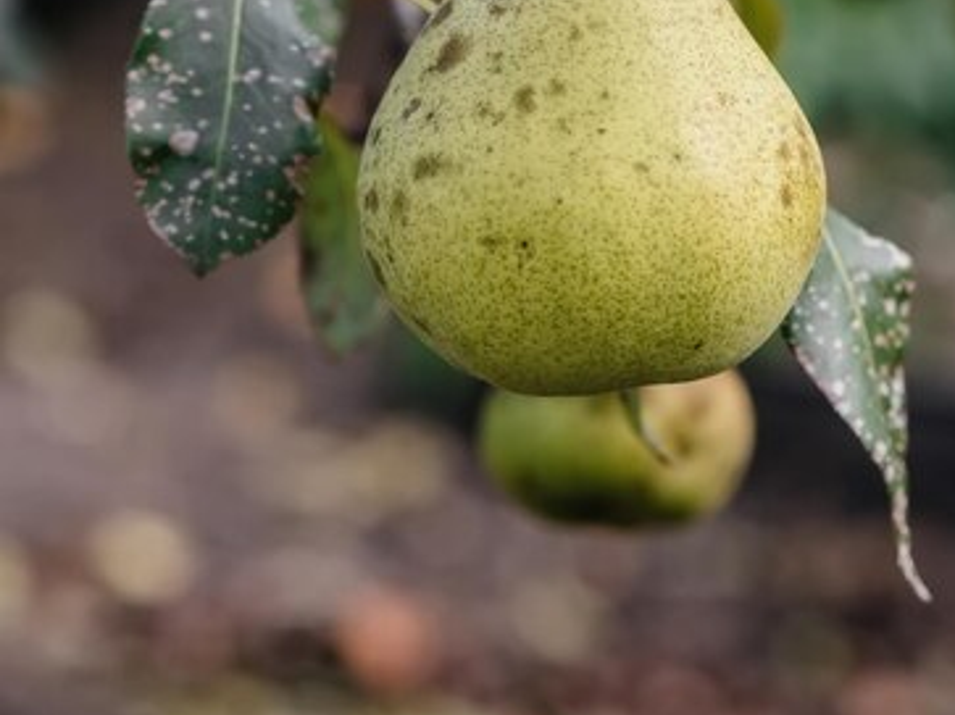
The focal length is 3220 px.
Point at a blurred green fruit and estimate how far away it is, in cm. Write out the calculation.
Location: (616, 456)
Edges: (482, 458), (751, 445)
Size in pixels = √((751 − 482)² + (458 − 445)²) = 269 px
Actual size ≈ 6.1 cm
Depth = focal length × actual size / size in pixels = 3220 × 6.1 / 269 = 73.0 cm
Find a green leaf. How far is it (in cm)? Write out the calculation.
Location: (861, 353)
Edges: (835, 211), (919, 595)
Size in pixels = √((919 − 835)² + (595 − 211)²) = 393 px
Actual size ≈ 7.4 cm
Depth = focal length × actual size / size in pixels = 3220 × 7.4 / 393 = 60.6 cm
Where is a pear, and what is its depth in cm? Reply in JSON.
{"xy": [587, 166], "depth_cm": 52.5}
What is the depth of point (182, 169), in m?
0.604
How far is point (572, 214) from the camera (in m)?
0.523
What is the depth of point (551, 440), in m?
0.730
